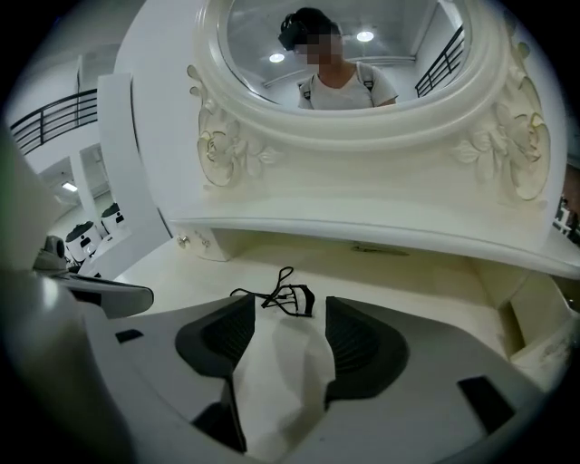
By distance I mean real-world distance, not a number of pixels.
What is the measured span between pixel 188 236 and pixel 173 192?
0.407 metres

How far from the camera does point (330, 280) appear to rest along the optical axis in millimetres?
156

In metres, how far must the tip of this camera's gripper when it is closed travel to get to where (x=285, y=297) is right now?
0.029

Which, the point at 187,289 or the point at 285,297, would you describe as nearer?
the point at 285,297

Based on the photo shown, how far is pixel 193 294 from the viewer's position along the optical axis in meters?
0.163

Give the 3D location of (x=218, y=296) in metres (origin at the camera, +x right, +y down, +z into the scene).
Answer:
(-0.089, 0.084, 0.156)

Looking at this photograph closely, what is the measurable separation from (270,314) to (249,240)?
152 millimetres

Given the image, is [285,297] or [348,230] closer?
[348,230]

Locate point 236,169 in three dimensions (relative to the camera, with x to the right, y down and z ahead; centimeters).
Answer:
(-10.1, -12.0, 24.3)

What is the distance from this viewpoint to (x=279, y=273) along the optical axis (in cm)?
17.8

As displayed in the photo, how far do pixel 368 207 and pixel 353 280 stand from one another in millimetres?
91

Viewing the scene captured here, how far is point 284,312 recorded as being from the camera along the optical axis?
0.425 ft

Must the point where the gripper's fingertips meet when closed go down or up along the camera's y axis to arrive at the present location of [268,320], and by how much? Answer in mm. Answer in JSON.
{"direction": "down", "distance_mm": 37}

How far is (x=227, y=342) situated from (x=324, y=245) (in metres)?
0.188

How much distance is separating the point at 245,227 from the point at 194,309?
8.4 centimetres

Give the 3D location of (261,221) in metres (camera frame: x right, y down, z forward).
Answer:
(-0.024, -0.008, 0.119)

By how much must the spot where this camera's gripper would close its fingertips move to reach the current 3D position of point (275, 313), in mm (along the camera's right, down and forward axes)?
(-6, 32, 23)

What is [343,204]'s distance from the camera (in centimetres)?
11.7

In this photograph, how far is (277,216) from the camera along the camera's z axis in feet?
0.372

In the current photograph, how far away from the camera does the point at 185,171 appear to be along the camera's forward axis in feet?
1.128

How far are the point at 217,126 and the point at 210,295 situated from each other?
11.65 inches

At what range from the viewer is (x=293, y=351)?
9.5 centimetres

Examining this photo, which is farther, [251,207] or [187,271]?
[187,271]

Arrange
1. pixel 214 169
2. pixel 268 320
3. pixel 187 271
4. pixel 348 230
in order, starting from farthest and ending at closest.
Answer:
pixel 214 169 > pixel 187 271 > pixel 268 320 > pixel 348 230

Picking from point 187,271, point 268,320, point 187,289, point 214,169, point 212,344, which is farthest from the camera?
point 214,169

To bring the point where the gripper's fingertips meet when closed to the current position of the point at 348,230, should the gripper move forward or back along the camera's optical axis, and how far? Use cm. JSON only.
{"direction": "back", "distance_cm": 1.8}

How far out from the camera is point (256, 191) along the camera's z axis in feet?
0.809
